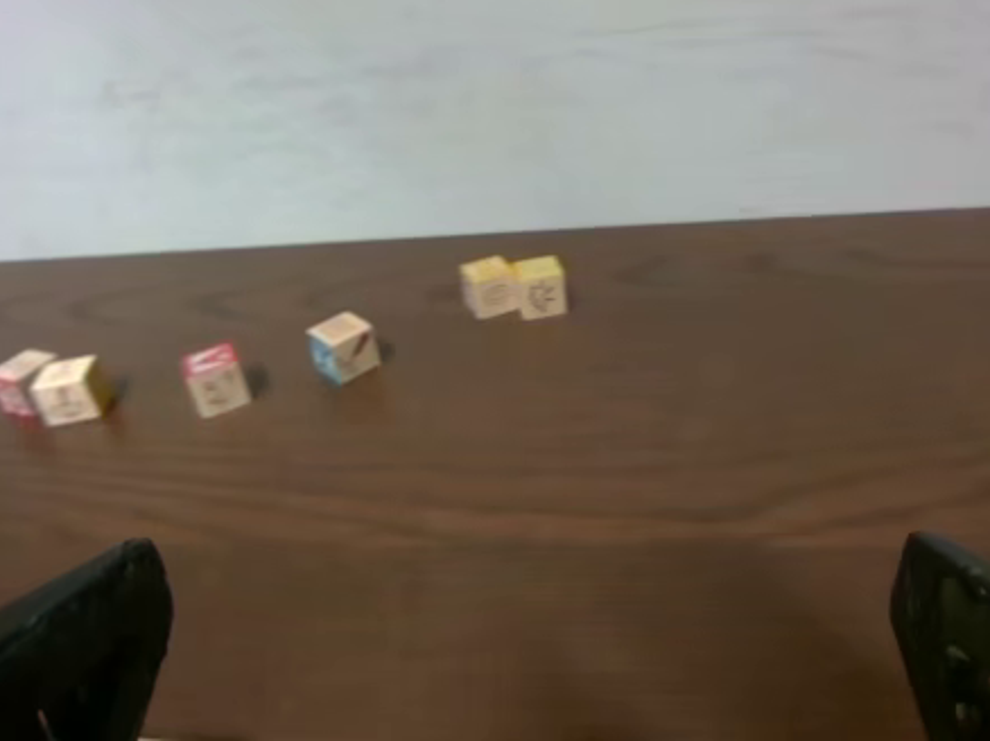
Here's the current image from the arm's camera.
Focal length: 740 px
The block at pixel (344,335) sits 0.360 m from the gripper's fingertips.
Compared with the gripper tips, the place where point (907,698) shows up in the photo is lower.
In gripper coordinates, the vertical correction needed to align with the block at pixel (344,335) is 0.113 m down.
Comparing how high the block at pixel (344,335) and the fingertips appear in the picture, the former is higher.
